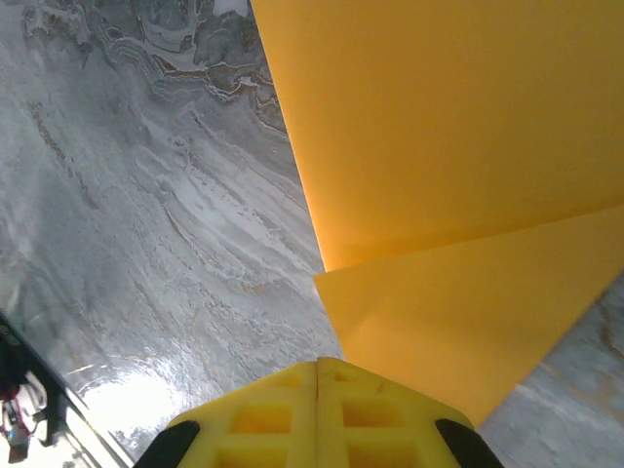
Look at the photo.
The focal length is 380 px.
Which lies at a shorter distance from the camera: the spot at pixel x=179, y=166 or the spot at pixel x=119, y=202? The spot at pixel x=179, y=166
How far back from the lens is the spot at pixel x=599, y=150? (in cm) Roughly is fine. Approx. 10 centimetres
In this image, is the spot at pixel x=326, y=164 over 20 centimetres away from the camera? (Y/N) N
Please tell me the depth of the spot at pixel x=374, y=285 as seen from the camera. (in cm) Roughly is fine. Approx. 12 centimetres
Estimate the distance from the camera to the spot at pixel x=62, y=160. (in cm) Roughly is fine. Approx. 27 centimetres
